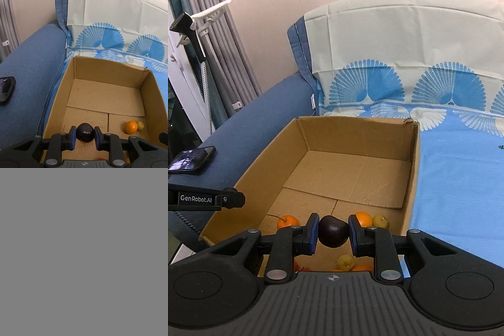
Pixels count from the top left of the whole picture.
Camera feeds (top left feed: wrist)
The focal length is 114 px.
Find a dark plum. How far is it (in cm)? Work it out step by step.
Location: (85, 134)
Endpoints: (85, 122), (85, 142)
Size in pixels = 142 - 122 = 20 px
Actual size ≈ 2.5 cm
Distance from the camera = focal length * actual size / size in pixels = 114 * 2.5 / 20 = 14.2 cm
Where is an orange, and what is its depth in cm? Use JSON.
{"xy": [131, 127], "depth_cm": 29.4}
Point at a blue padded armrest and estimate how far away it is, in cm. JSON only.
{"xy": [24, 75], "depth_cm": 26.7}
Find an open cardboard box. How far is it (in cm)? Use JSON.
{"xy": [158, 97], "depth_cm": 29.1}
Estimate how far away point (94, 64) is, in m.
0.372
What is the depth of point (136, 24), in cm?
47.5
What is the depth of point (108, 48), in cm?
59.7
